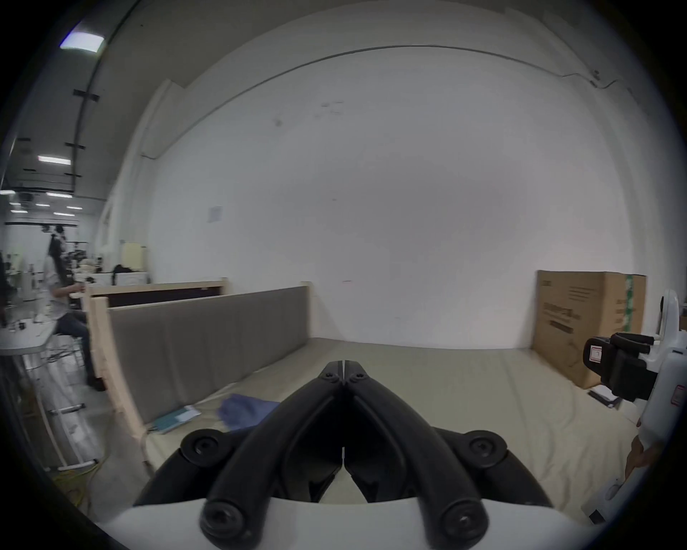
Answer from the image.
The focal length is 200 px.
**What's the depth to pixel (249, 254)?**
The estimated depth of pixel (249, 254) from the camera is 62.1 in.

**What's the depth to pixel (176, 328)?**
The estimated depth of pixel (176, 328) from the camera is 18.6 in.

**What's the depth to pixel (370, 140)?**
The estimated depth of pixel (370, 140) from the camera is 48.4 in.

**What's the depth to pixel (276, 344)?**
The estimated depth of pixel (276, 344) from the camera is 38.2 in.

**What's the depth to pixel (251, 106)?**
The estimated depth of pixel (251, 106) from the camera is 63.8 in.

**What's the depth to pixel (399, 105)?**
The estimated depth of pixel (399, 105) from the camera is 44.9 in.

